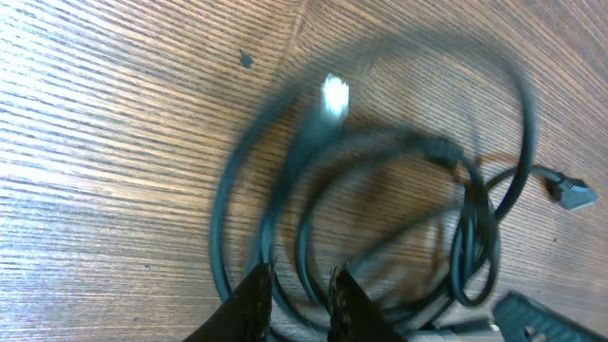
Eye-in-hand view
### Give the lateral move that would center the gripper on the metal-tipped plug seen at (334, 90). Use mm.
14 millimetres right.

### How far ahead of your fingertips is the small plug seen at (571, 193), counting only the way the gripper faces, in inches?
Approximately 5.0 inches.

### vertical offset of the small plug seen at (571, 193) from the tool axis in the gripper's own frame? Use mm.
Move the gripper 42 millimetres down.

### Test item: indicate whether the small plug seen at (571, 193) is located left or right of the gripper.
That's right.

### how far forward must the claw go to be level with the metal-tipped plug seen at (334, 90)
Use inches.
2.5 inches along the approach axis.

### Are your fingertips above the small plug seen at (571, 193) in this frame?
No.

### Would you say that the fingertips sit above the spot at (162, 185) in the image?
No.

